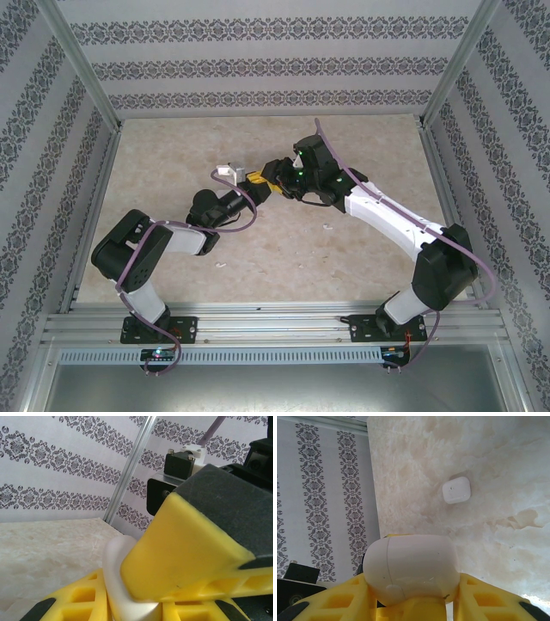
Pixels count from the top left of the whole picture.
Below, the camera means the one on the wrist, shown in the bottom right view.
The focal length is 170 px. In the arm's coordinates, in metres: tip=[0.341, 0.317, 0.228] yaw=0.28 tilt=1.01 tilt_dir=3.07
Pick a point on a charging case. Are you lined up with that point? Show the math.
Charging case: pixel (409, 565)
Spot straight below the gripper: (414, 583)
Gap right in the image ~ 0.011 m, after correcting for the viewing angle (in raw pixels, the point is left of the landing spot)
Gap up in the image ~ 0.017 m
Image right, in the arm's axes = (cos(yaw), sin(yaw)) = (cos(0.28), sin(0.28)) = (0.961, 0.276)
Image up, in the arm's axes = (-sin(yaw), cos(yaw)) = (-0.276, 0.961)
Move = gap right * image right + gap up * image up = 0.011 * (0.961, 0.276) + 0.017 * (-0.276, 0.961) = (0.006, 0.019) m
Goal = tip + move = (0.341, 0.317) + (0.006, 0.019) = (0.347, 0.336) m
Length of the move = sqrt(0.006**2 + 0.019**2) = 0.01992 m
Lined up (within 0.02 m)? 0.01992 < 0.02, so yes
